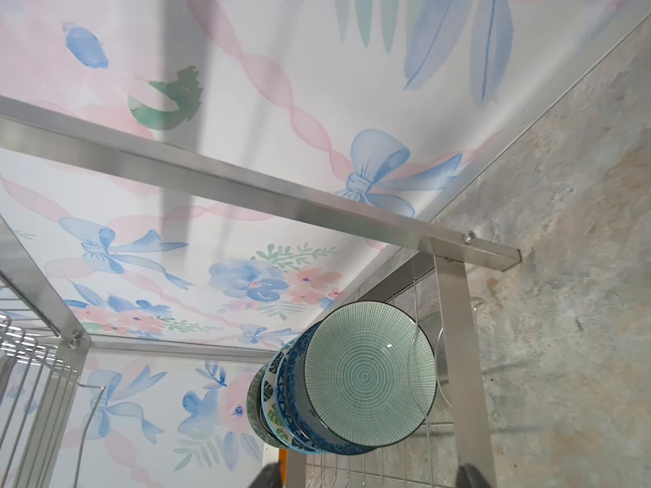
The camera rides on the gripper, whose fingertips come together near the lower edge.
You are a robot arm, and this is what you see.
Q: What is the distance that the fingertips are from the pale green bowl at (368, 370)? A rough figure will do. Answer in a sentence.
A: The fingertips are 19 centimetres from the pale green bowl at (368, 370).
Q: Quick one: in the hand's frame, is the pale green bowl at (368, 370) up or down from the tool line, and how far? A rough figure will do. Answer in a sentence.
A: In the gripper's own frame, the vertical correction needed to align with the pale green bowl at (368, 370) is 10 centimetres down.
